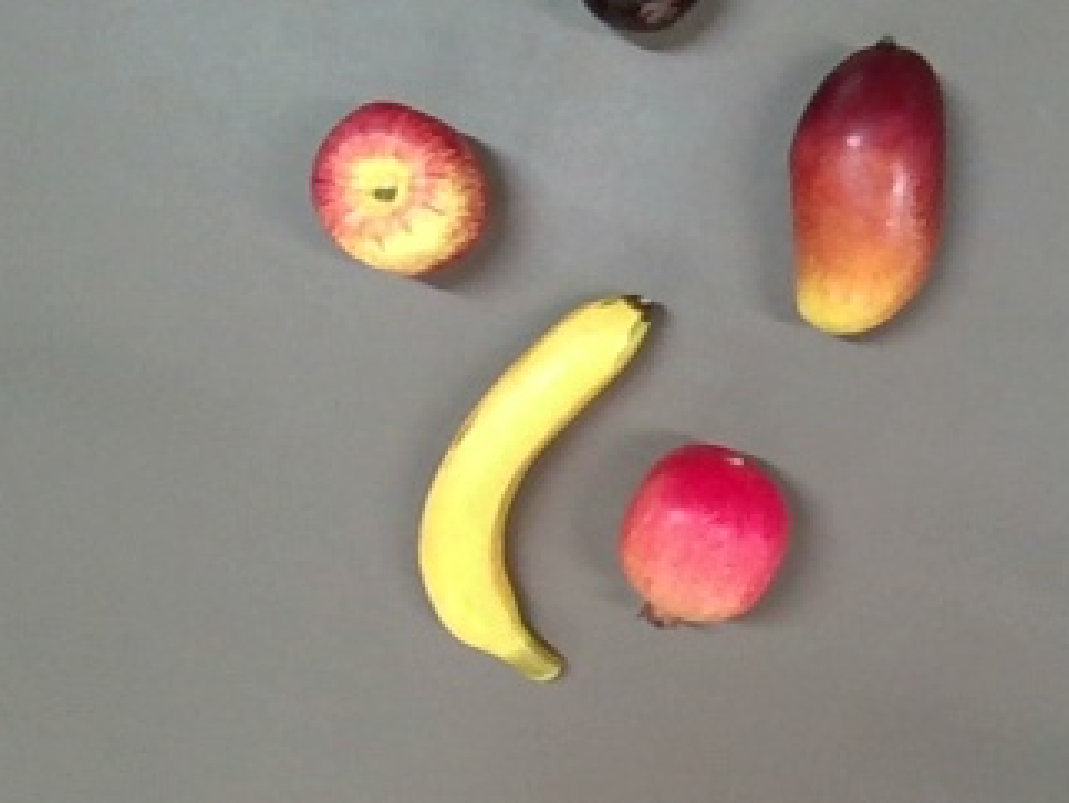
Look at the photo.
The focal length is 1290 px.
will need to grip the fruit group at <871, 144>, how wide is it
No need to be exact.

Approx. 6 centimetres.

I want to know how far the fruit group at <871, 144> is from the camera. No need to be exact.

Approx. 53 centimetres.

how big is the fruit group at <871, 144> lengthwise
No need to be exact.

Approx. 12 centimetres.

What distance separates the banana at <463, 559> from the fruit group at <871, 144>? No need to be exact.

Approx. 26 centimetres.

